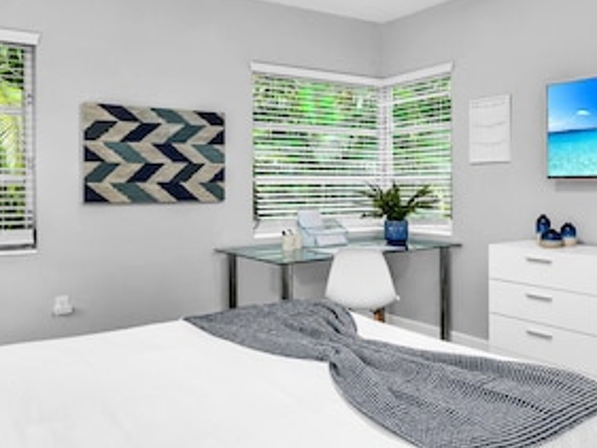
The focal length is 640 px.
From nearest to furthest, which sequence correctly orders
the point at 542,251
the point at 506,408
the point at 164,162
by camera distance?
the point at 506,408 < the point at 542,251 < the point at 164,162

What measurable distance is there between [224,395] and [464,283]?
305cm

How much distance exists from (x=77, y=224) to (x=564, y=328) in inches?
112

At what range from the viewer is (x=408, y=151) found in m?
5.12

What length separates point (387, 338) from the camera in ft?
7.86

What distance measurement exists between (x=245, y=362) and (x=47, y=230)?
7.12 ft

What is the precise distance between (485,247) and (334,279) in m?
1.14

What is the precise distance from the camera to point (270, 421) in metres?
1.66

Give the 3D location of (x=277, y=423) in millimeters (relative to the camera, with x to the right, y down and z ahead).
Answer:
(-46, 492, 1641)

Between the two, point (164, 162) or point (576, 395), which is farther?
point (164, 162)

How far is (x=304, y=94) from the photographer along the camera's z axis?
4917 mm

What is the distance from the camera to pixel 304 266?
484 cm

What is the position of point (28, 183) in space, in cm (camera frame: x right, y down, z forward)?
(-156, -25, 388)

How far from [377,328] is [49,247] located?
7.32 feet

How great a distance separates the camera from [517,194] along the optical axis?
4123mm

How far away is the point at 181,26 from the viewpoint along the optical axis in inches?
168

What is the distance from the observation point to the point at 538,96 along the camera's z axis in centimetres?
394

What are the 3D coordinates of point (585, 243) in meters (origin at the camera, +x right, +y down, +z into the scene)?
(1.70, 0.11, 3.69)

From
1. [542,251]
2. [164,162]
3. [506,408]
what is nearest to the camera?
[506,408]

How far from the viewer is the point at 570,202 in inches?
149

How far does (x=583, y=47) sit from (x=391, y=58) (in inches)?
70.1

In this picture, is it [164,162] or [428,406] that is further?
[164,162]

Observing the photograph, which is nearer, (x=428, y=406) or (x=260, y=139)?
(x=428, y=406)
